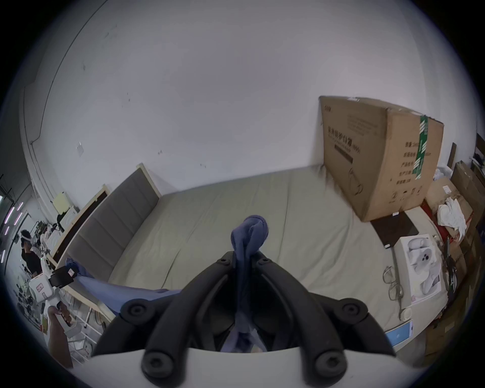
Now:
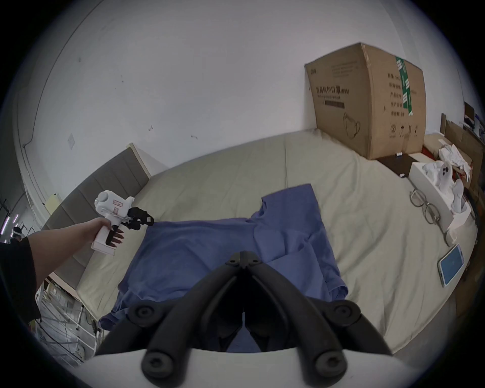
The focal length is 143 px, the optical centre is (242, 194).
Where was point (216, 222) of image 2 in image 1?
hidden
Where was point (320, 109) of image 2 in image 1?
[329, 149]
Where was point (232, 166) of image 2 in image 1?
[237, 211]
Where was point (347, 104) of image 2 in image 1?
[356, 162]
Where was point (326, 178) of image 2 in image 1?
[316, 246]
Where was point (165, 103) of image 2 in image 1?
[174, 130]
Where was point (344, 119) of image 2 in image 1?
[350, 174]
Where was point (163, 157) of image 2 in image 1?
[172, 179]
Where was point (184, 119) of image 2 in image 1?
[192, 147]
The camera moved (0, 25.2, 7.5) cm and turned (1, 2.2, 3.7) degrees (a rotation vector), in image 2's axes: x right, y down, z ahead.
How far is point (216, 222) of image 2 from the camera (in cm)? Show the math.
In image 1: hidden, so can't triangulate
Estimated depth ≈ 42.9 cm
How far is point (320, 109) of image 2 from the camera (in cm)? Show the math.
In image 1: (329, 149)
Lens distortion: too large to triangulate
Estimated depth ≈ 76.4 cm
